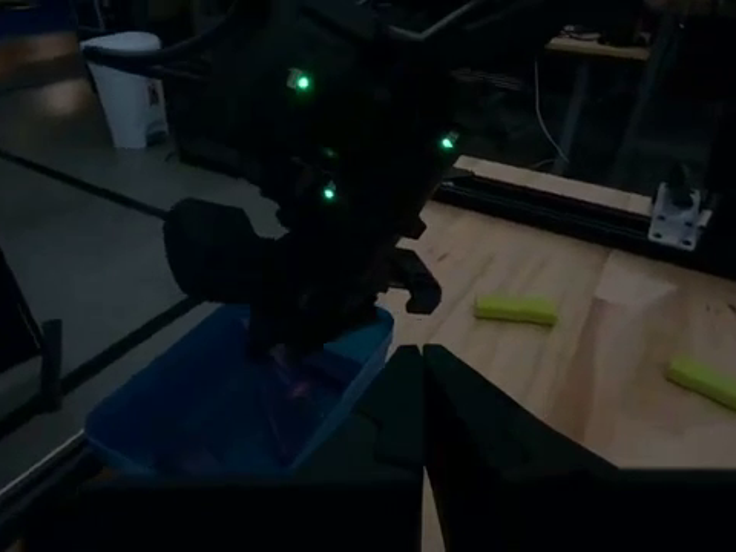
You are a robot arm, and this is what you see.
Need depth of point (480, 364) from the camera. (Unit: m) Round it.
Point (480, 364) has a depth from the camera of 0.42m.
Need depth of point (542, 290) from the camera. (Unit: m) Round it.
Point (542, 290) has a depth from the camera of 0.52m.
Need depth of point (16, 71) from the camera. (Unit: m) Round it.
Point (16, 71) has a depth from the camera of 3.81m.
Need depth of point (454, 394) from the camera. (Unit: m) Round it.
Point (454, 394) has a depth from the camera of 0.08m.
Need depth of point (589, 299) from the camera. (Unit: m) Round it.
Point (589, 299) has a depth from the camera of 0.50m.
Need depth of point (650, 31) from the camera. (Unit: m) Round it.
Point (650, 31) has a depth from the camera of 2.22m.
